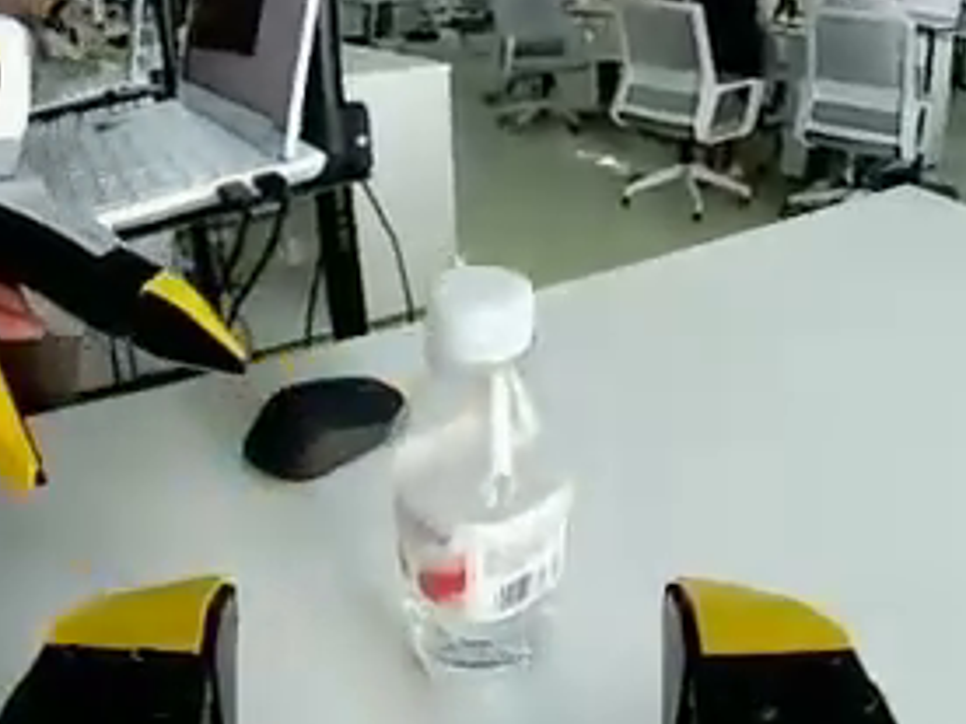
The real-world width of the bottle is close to 0.050 metres.
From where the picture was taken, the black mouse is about 0.402 metres away.
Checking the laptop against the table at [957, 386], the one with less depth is the table.
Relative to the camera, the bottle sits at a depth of 0.212 metres.
